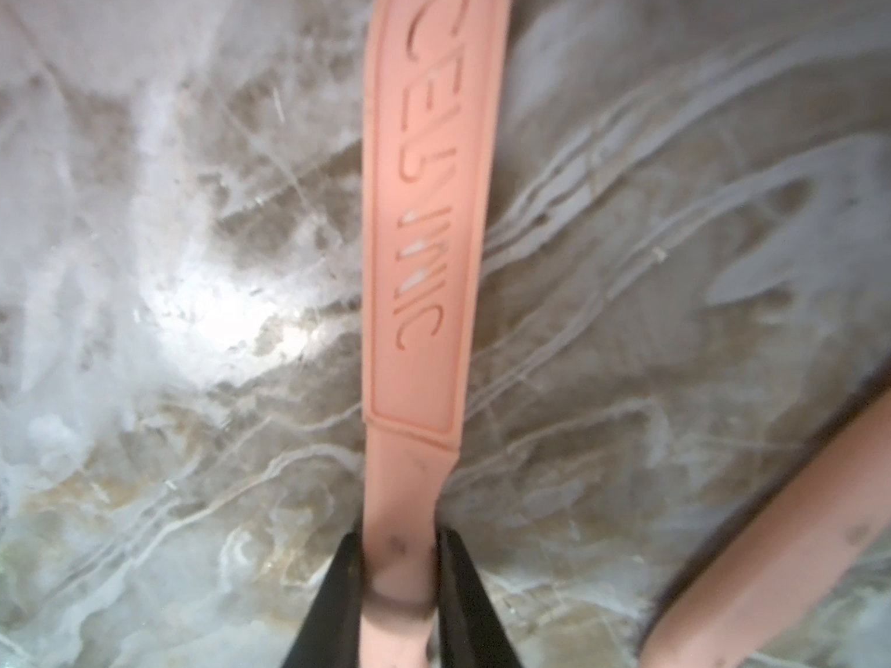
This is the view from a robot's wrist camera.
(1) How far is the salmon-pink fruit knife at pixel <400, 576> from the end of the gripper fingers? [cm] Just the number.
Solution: 1.5
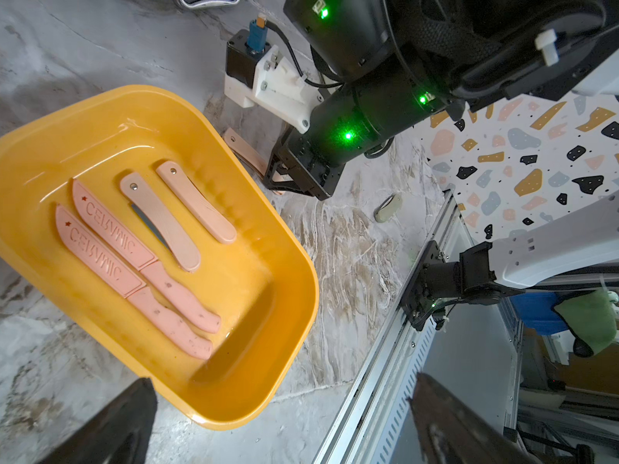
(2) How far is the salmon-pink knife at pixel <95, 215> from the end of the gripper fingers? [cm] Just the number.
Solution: 20.5
